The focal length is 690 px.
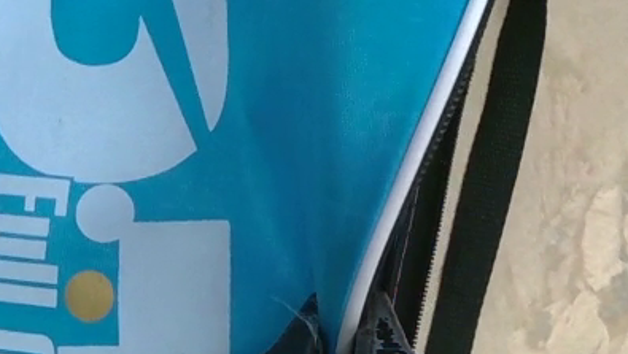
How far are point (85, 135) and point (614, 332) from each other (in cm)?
22.6

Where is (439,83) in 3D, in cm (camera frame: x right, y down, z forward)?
(2.3, -1.7, 12.0)

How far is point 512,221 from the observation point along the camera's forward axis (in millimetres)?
261

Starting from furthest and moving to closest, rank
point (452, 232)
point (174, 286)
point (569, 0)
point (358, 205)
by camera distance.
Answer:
point (569, 0)
point (452, 232)
point (174, 286)
point (358, 205)

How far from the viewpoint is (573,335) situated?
0.273 m

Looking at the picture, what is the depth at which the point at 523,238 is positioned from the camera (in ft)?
0.864

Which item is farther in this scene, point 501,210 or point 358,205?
point 501,210

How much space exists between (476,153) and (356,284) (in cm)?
15.3

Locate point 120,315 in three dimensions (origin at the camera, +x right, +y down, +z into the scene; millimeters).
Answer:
(-50, 36, 185)

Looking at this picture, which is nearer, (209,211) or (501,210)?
(209,211)

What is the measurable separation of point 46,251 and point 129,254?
2.0cm

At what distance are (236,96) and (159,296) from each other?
0.057 metres

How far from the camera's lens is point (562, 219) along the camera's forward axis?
10.65 inches

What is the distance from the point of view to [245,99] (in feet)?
0.610

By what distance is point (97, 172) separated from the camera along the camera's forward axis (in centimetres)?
18.7

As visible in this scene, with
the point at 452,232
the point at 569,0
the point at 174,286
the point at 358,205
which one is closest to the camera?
the point at 358,205

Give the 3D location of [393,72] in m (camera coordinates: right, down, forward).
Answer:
(0.015, -0.019, 0.123)

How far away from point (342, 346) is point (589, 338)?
20.6 cm

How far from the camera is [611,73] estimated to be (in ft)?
0.922

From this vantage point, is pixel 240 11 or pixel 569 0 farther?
pixel 569 0

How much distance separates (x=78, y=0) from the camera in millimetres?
188

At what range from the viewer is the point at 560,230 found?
270 millimetres
